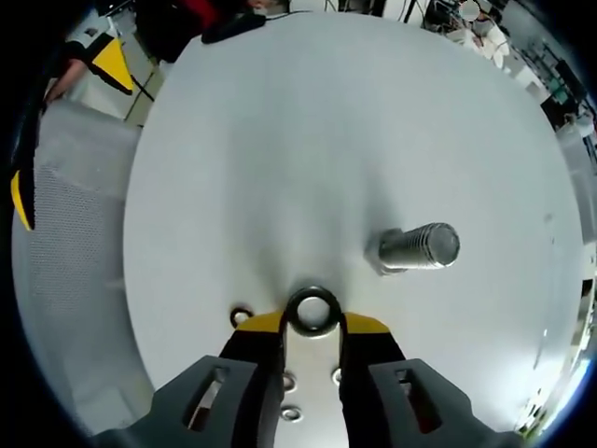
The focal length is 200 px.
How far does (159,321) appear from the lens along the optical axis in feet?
0.386

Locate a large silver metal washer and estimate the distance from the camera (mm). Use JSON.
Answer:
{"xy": [313, 312], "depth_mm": 118}

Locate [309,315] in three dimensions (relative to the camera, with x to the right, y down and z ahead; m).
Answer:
(0.003, 0.055, 0.118)

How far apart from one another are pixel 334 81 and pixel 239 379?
0.220m

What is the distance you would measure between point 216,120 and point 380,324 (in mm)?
193

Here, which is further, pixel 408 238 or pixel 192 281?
pixel 192 281

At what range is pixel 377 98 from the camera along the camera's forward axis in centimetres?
14.5

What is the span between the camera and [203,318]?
118mm

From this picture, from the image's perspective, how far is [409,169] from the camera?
0.435 feet

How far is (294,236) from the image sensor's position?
4.98 inches

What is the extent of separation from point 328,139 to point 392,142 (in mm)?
52

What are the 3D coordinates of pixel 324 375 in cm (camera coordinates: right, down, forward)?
(1.3, 10.2, 11.0)

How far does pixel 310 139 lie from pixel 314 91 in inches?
2.27

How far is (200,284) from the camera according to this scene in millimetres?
123

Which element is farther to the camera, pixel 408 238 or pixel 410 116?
pixel 410 116

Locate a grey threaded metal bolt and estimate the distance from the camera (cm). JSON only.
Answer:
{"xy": [416, 248], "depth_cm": 6.7}

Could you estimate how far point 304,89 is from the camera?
0.148m

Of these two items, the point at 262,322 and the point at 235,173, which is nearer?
the point at 262,322

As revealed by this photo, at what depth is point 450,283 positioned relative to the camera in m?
0.117
